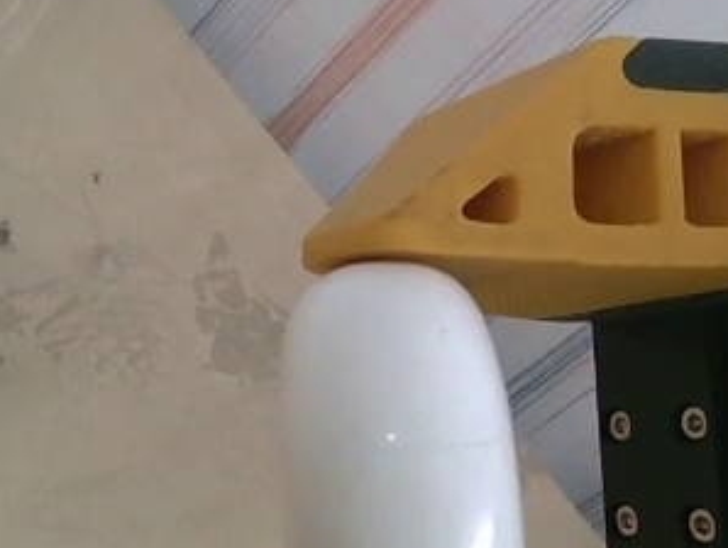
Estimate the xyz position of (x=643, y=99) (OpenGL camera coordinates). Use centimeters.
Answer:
(3.0, 1.9, -10.2)

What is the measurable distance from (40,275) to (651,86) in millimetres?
417

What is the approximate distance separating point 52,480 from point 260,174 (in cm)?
34.0

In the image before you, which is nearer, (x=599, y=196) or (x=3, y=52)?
(x=599, y=196)

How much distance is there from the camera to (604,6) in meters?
0.70

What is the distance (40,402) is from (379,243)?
0.36 metres

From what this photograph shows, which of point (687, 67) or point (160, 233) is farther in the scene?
point (160, 233)

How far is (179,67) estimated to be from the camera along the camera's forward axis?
71.6 cm

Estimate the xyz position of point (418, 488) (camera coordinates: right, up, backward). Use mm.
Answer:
(4, -16, -73)

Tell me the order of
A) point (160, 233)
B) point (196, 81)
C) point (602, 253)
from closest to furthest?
point (602, 253)
point (160, 233)
point (196, 81)

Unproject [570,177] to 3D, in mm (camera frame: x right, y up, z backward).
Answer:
(22, 10, -99)

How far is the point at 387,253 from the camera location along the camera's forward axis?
3.66 inches

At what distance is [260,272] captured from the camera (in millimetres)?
615

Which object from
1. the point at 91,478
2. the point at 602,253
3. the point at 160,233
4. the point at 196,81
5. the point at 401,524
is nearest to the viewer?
the point at 401,524

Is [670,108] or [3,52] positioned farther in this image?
[3,52]

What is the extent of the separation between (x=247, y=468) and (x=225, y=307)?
0.371 ft

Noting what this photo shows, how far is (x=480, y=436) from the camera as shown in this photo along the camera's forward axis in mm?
76

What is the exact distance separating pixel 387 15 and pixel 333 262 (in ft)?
2.30

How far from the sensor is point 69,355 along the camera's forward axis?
1.485ft

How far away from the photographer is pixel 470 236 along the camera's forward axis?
94 millimetres

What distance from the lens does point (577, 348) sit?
2.497 ft

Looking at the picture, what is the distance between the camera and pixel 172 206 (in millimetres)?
593

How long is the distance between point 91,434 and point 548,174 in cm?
37.2
